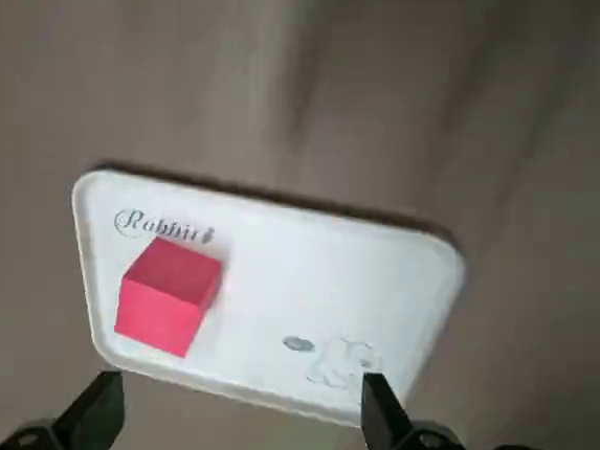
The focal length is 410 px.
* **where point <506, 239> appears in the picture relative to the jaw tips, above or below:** Above.
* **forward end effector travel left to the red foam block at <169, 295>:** 13.5 centimetres.
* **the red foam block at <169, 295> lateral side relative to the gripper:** Left.
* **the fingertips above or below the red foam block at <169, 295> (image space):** Below.
